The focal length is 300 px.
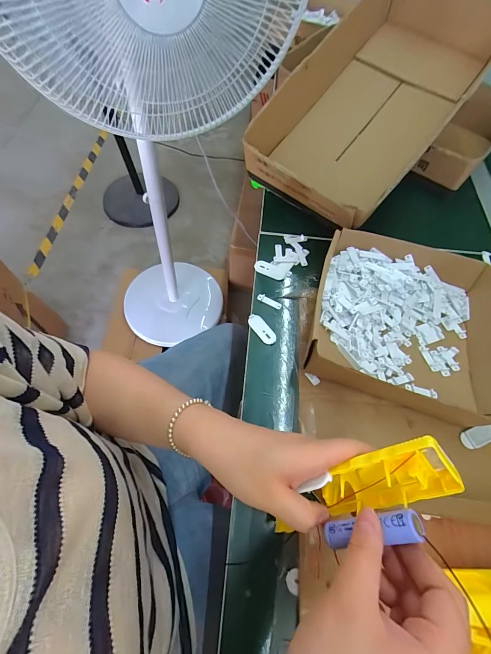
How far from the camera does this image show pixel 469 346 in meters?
0.399

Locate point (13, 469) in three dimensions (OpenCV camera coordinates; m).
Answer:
(-0.136, 0.083, 0.179)

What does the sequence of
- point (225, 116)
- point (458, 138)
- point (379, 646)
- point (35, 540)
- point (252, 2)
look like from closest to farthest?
point (379, 646), point (35, 540), point (252, 2), point (225, 116), point (458, 138)

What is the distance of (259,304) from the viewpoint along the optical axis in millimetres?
442

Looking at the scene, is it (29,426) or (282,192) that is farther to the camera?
(282,192)

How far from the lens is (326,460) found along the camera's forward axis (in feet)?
0.753

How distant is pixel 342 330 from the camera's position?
0.391 meters

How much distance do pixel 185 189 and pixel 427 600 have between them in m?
1.736

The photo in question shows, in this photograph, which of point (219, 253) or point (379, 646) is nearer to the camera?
point (379, 646)

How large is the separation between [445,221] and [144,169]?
63.4 cm

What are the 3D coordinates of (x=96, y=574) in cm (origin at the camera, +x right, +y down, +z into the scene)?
(-9.5, 15.8, 19.4)

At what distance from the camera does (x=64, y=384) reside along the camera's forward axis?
0.940 feet

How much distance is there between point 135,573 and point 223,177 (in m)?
1.484

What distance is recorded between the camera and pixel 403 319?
41.4 cm

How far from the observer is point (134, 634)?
20.0 cm

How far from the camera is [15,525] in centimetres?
16.7

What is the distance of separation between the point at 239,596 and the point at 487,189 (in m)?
0.760

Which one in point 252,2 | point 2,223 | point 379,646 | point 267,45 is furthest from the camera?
point 2,223

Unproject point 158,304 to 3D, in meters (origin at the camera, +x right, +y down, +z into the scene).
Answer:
(-0.312, -0.079, 1.096)

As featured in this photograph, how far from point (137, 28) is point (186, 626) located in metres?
0.680

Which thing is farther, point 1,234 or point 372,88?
point 1,234

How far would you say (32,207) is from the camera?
1455mm

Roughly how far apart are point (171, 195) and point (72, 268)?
26.10 inches
